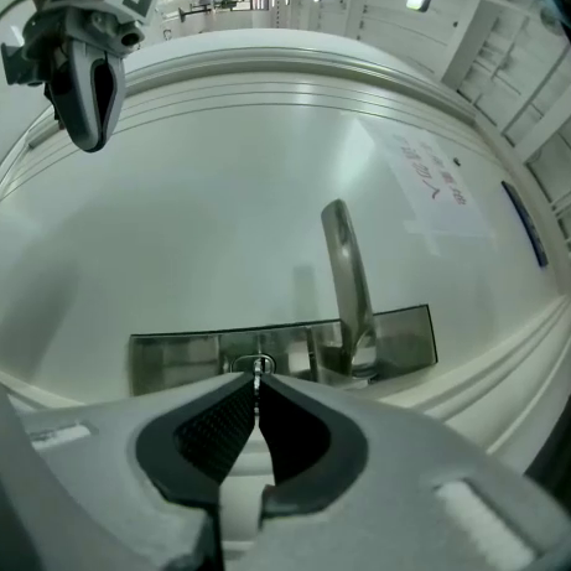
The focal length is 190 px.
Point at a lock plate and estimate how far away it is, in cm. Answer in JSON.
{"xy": [171, 356], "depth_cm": 15.9}
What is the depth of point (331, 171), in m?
0.240
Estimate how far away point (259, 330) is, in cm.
17.0
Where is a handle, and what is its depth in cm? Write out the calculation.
Pixel: (346, 276)
Opposite edges: (335, 290), (367, 286)
Span in pixels = sqrt((367 - 335)^2 + (290 - 286)^2) = 32 px
Physical span ≈ 2.2 cm
Distance = focal length * physical span / span in pixels = 190 * 2.2 / 32 = 13.1 cm
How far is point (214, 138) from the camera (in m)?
0.271
